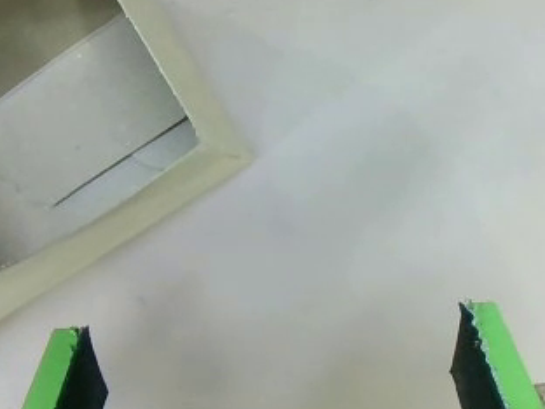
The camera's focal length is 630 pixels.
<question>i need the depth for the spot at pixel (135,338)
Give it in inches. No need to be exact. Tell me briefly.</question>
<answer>Its depth is about 10 inches.</answer>
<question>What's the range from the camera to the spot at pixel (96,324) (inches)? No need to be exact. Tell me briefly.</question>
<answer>Depth: 10 inches.</answer>
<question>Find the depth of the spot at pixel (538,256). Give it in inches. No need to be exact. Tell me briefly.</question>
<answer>I'd estimate 9 inches.</answer>
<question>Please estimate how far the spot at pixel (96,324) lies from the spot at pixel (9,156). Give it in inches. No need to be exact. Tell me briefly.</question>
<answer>That's roughly 3 inches.</answer>
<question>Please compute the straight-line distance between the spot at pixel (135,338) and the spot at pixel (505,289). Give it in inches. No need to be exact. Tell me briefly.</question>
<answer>I'd say 6 inches.</answer>
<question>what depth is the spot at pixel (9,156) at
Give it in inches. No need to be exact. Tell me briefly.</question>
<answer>Its depth is about 10 inches.</answer>
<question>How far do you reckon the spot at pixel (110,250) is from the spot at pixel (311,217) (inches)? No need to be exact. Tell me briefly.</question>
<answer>3 inches or so.</answer>
